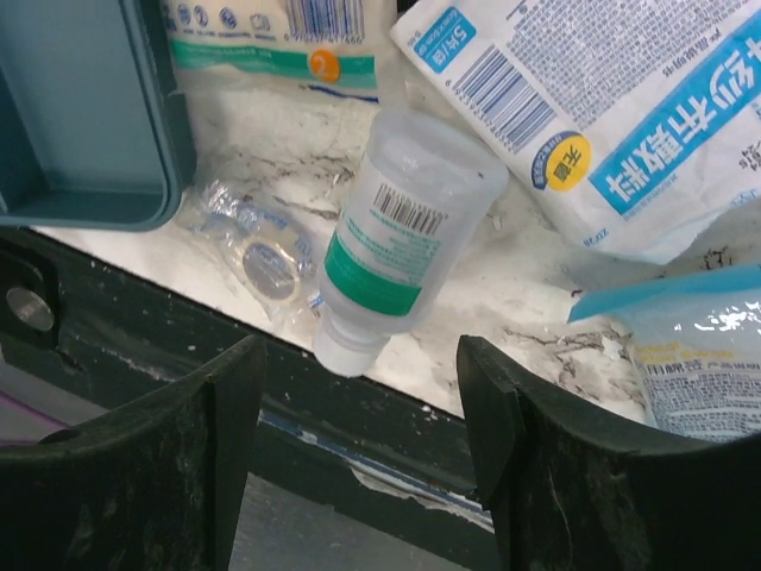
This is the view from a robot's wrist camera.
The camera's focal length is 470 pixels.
Pushing the white plastic bottle near (x=429, y=183) to the teal tray near (x=99, y=154) moves it, in depth from the camera, farther
To reach the teal tray near (x=99, y=154), the white plastic bottle near (x=429, y=183) would have to move horizontally in the image, toward the left.
